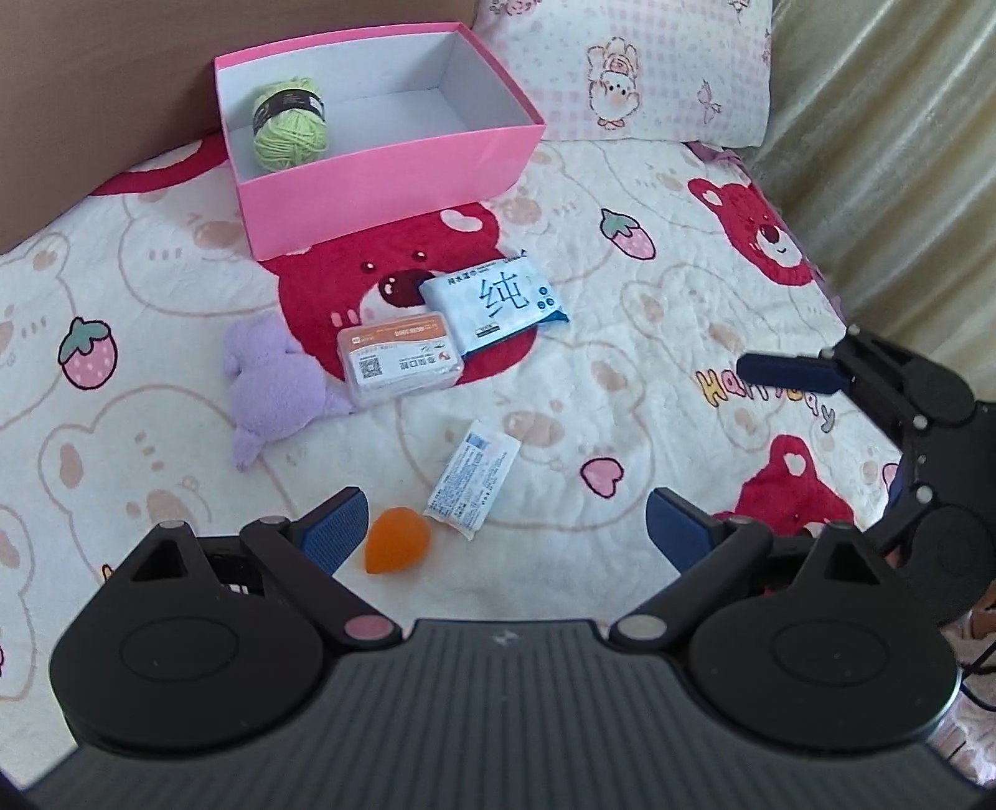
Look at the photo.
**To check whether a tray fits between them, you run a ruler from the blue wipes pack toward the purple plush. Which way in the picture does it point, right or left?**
left

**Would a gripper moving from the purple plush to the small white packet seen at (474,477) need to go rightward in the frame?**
yes

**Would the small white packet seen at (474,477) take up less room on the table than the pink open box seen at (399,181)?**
yes

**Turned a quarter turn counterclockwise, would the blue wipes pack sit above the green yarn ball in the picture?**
yes

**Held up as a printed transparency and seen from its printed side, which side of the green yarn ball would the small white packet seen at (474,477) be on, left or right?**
right

